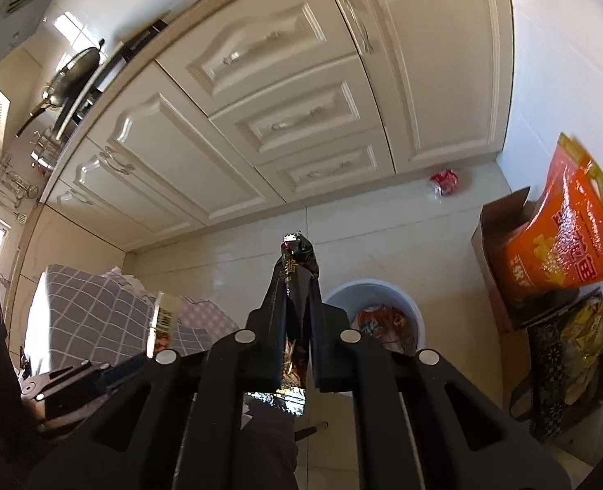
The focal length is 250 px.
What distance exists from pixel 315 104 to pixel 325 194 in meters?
0.398

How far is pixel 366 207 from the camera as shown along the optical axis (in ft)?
2.889

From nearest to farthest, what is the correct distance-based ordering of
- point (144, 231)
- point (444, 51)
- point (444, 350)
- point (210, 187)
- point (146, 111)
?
point (444, 51)
point (146, 111)
point (444, 350)
point (210, 187)
point (144, 231)

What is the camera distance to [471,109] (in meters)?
0.506

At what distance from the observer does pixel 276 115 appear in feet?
1.883

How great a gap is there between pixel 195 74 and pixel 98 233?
1260mm

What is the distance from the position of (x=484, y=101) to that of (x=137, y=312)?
3.066 ft

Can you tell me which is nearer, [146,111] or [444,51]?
[444,51]

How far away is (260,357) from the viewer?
76mm

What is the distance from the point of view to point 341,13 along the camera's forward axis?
0.330 metres

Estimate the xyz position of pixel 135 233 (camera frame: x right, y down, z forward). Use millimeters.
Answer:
(-891, -44, 1165)

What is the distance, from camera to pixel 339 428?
61.4 cm

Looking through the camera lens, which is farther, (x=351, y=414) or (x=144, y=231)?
(x=144, y=231)

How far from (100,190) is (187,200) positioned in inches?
16.55

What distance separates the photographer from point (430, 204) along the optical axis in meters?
0.774

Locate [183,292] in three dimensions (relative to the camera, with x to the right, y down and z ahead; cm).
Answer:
(-56.7, 23.8, 112.3)

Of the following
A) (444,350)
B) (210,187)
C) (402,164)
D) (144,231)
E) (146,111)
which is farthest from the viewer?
(144,231)

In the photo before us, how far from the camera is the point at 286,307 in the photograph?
10.7 cm

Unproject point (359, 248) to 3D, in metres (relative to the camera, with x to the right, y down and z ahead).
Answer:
(0.191, 0.014, 0.834)

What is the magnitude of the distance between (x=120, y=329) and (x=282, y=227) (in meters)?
0.762

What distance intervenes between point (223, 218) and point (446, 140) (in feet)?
2.924

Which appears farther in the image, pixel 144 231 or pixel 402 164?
pixel 144 231

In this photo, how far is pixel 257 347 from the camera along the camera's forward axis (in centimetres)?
7.9
